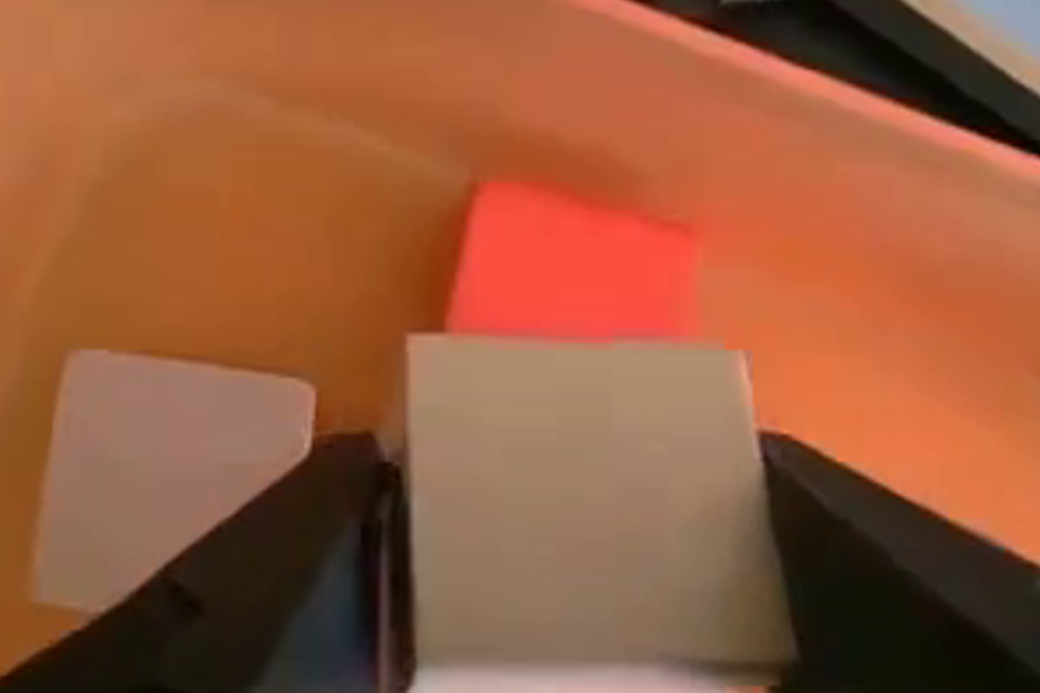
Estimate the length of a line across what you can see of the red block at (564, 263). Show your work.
Physical size ≈ 3.1 cm
Endpoints: (459, 258), (693, 270)
Size in the image = √((693 − 459)² + (270 − 258)²) = 234 px
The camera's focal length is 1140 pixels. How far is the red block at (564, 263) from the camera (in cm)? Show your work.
Depth = focal length × physical size / size in the image = 1140 × 3.1 / 234 = 15.1 cm
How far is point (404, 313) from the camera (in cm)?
17.8
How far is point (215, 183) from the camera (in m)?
0.175
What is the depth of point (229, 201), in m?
0.175
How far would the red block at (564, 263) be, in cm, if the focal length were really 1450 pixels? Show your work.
Depth = focal length × physical size / size in the image = 1450 × 3.1 / 234 = 19.2 cm
